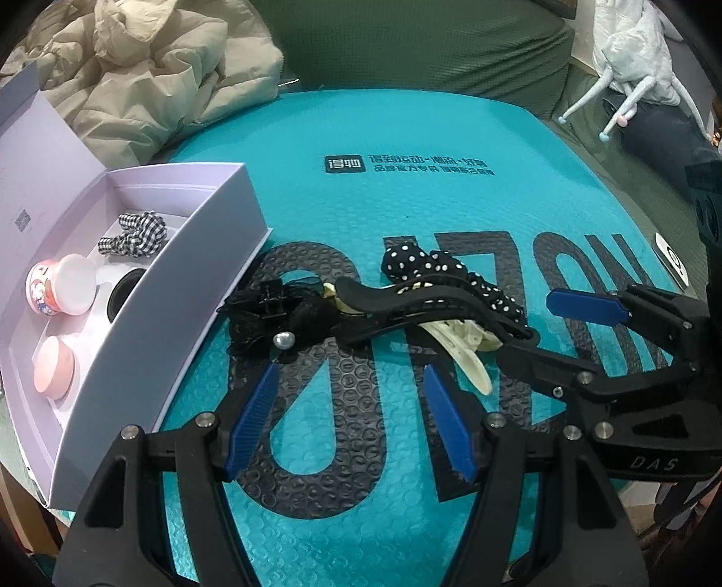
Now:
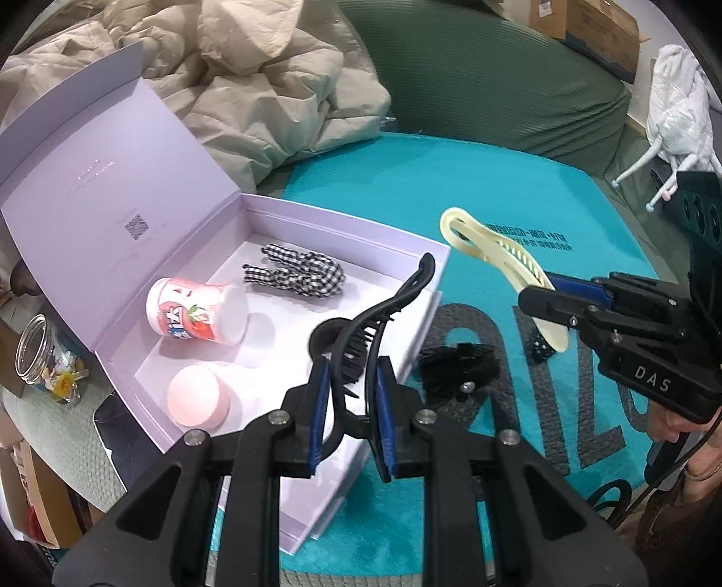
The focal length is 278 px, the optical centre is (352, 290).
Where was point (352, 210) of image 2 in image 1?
hidden
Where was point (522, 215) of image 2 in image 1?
[425, 143]
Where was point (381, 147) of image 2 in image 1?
[275, 106]
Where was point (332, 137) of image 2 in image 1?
[217, 105]
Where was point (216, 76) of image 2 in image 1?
[107, 71]
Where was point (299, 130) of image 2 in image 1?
[174, 103]
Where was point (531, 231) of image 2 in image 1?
[434, 158]
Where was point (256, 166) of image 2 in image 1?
[136, 146]
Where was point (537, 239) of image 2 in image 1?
[440, 165]
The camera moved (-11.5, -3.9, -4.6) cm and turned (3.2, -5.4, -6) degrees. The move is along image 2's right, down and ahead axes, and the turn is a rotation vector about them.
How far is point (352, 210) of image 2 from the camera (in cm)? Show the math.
Match in image 1: hidden, so can't triangulate
Depth ≈ 33.4 cm
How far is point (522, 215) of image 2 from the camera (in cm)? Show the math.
Match in image 1: (425, 143)
Lens distortion: too large to triangulate
Depth ≈ 33.7 cm
